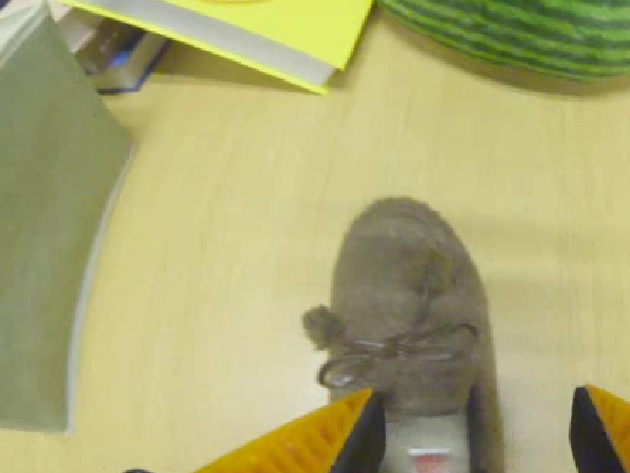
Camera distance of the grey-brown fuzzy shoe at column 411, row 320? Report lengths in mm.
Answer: Its depth is about 192 millimeters.
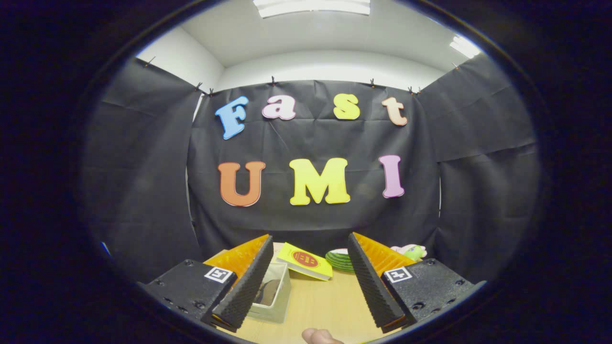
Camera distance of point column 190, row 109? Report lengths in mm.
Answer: Its depth is about 861 millimeters.
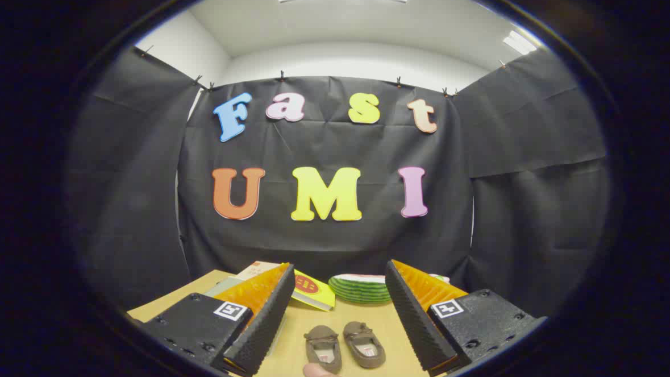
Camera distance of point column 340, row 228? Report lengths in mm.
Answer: Its depth is about 893 millimeters.
